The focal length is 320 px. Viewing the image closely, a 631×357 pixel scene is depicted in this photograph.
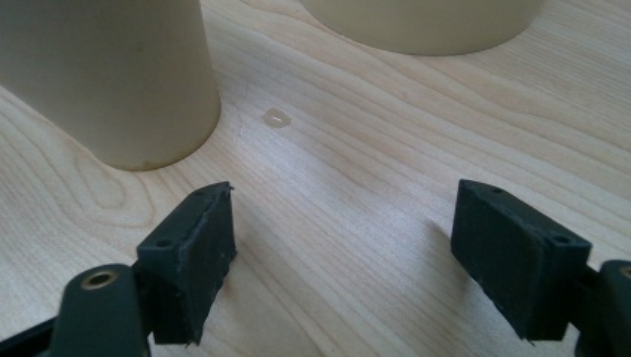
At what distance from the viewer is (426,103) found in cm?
13.4

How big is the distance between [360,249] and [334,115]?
0.056 m

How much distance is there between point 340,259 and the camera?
102 mm

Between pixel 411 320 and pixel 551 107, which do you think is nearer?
pixel 411 320

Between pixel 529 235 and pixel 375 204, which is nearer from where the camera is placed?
pixel 529 235

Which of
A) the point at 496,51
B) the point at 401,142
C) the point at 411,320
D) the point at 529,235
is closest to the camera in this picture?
the point at 529,235

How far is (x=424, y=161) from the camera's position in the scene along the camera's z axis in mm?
120

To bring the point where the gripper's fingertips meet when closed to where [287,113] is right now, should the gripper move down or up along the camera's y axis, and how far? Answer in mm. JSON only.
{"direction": "up", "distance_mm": 33}

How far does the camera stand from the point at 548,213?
0.359ft

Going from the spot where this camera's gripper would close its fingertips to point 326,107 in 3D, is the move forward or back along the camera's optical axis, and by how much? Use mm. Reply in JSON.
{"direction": "forward", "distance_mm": 21}

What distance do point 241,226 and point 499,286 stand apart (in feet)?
0.246

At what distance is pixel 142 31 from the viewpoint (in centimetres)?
7.8

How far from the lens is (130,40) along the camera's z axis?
0.253 feet

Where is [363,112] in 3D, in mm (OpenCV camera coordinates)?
(20, -27, 132)

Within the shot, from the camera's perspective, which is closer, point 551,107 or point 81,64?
point 81,64

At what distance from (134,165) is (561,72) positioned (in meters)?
0.181

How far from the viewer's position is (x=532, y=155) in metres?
0.121

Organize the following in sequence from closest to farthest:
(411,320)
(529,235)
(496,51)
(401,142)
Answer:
(529,235), (411,320), (401,142), (496,51)

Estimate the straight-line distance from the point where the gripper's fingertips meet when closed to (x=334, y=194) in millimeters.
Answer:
3

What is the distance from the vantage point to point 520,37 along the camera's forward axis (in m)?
0.154

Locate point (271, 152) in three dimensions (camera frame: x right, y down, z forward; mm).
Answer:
(-16, -10, 122)

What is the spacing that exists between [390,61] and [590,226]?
9.8 centimetres

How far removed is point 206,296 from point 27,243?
0.079 m

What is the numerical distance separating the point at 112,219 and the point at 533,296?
0.120 m

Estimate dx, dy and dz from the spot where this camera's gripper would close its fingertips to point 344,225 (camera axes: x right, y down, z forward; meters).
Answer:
(0.001, 0.009, -0.005)

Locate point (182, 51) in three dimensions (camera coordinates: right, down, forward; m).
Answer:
(-0.038, -0.037, 0.093)

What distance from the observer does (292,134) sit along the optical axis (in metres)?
0.126
